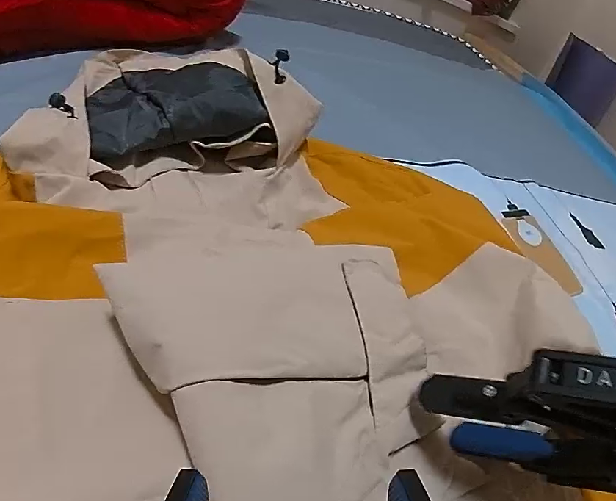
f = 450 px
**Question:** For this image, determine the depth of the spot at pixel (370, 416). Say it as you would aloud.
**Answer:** twenty-one centimetres

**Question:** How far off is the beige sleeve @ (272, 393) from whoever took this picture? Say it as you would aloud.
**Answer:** twenty centimetres

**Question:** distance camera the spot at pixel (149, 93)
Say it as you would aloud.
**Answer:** thirty-four centimetres

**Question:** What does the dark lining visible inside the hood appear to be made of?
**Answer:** The lining appears to be made of a thin, smooth synthetic fabric.

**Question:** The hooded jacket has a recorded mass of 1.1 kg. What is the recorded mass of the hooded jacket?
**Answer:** 1.1 kg

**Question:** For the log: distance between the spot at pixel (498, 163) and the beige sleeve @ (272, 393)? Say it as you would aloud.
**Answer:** fifty-two centimetres

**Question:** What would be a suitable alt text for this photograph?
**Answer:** A beige and mustard-yellow hooded jacket lies partly folded on a flat surface, with gripper parts visible at the edge of the view.

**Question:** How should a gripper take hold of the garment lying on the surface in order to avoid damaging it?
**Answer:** Gently, by a fabric fold

